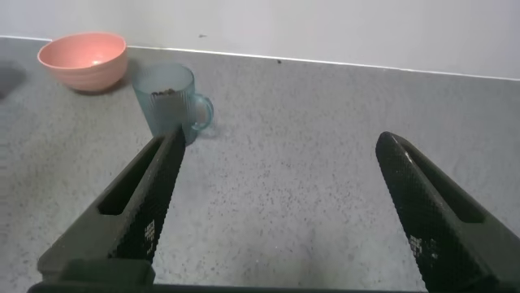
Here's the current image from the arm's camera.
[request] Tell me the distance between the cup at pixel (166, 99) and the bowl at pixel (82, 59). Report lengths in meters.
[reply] Roughly 0.330 m
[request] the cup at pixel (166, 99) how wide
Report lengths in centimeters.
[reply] Roughly 8.4 cm
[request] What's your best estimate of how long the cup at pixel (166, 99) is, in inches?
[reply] Roughly 5.1 in
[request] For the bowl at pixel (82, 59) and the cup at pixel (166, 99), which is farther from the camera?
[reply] The bowl
